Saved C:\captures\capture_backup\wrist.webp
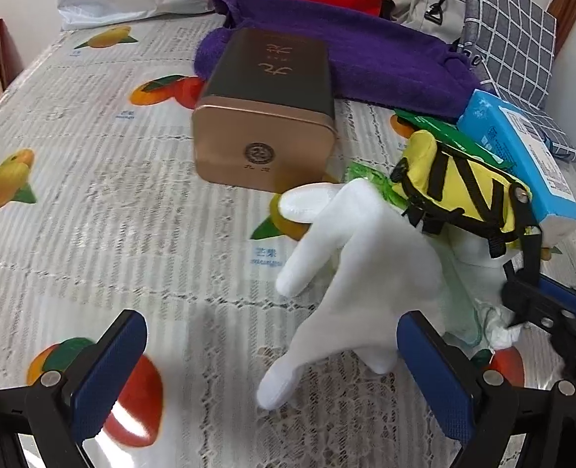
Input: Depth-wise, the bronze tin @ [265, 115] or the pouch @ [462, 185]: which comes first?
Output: bronze tin
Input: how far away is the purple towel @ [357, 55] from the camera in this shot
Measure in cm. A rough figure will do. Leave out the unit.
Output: 33
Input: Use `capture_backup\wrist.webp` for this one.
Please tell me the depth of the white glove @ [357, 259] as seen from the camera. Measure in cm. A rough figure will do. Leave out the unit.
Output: 14
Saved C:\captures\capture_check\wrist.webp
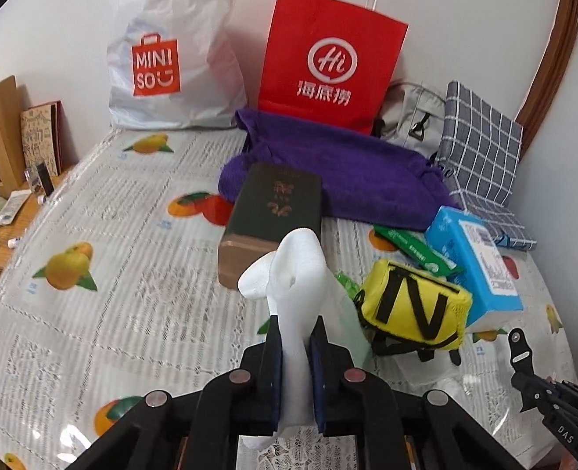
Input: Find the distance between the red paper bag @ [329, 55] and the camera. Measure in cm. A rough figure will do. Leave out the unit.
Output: 38
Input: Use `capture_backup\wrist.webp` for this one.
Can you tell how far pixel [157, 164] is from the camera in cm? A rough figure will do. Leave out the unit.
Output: 20
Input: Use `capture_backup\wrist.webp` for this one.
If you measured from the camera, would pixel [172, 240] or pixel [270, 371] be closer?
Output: pixel [270, 371]
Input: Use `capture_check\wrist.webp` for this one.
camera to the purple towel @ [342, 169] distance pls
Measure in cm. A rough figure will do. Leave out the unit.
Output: 42
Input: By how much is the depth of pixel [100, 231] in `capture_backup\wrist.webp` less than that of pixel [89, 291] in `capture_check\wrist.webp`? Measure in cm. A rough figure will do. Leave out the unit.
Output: 4
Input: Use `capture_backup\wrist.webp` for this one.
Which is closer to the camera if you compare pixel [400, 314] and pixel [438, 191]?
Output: pixel [400, 314]
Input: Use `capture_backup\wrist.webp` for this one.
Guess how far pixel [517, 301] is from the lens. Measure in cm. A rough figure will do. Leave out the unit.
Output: 14
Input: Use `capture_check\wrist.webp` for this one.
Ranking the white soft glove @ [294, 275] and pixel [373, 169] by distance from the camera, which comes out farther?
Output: pixel [373, 169]
